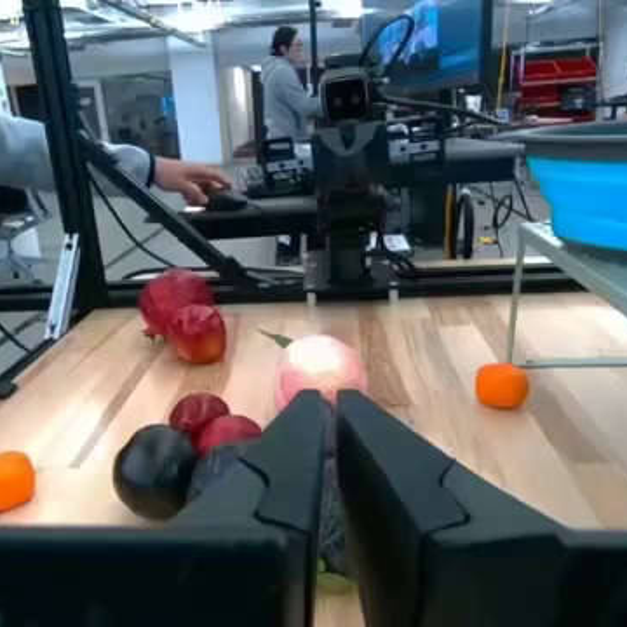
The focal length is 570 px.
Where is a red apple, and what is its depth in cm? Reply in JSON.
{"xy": [230, 429], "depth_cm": 38.0}
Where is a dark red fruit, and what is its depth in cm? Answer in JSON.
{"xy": [176, 289], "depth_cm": 62.6}
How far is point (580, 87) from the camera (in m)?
4.532
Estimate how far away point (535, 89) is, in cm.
459.6
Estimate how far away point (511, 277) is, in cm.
74.0
